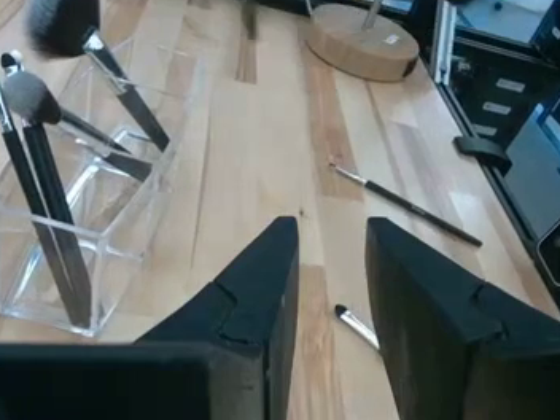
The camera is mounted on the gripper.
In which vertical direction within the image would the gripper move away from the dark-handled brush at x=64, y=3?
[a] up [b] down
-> b
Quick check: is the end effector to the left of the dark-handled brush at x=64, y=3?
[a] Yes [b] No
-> b
